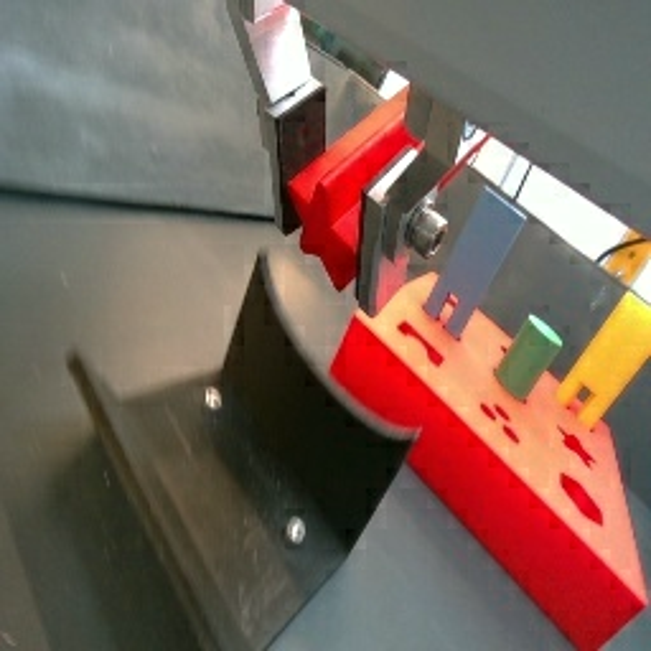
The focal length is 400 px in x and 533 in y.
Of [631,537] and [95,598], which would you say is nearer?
[95,598]

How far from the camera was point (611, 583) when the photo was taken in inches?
9.63

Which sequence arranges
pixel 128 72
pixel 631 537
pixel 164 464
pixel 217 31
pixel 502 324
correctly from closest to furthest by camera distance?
pixel 164 464, pixel 631 537, pixel 128 72, pixel 217 31, pixel 502 324

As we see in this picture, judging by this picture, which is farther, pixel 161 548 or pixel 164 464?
pixel 164 464

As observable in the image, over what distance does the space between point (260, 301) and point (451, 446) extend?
158mm

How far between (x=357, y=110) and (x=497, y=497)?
54.3 centimetres

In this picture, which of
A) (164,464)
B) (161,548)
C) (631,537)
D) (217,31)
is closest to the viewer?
(161,548)

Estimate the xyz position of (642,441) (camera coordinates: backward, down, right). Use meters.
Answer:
(-0.466, 0.103, 0.384)

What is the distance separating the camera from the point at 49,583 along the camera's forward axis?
0.15 m

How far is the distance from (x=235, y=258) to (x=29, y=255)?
6.67 inches

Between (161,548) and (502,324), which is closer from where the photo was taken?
(161,548)

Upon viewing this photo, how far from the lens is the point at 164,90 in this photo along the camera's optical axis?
385 mm

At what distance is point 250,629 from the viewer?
0.17m

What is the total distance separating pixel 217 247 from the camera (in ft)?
1.25

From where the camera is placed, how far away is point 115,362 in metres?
0.23

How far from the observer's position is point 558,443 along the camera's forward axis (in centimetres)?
33.0

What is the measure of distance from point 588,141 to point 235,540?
18.2 centimetres

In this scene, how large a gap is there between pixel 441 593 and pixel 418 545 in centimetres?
2.5

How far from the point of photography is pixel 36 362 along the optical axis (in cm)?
20.8

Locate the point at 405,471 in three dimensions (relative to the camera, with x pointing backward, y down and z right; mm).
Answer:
(-296, 82, 65)

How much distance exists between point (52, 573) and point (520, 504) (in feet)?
0.87

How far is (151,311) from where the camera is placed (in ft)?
0.91

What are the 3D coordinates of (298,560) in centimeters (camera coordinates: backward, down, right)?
(-19.7, 8.8, -1.0)
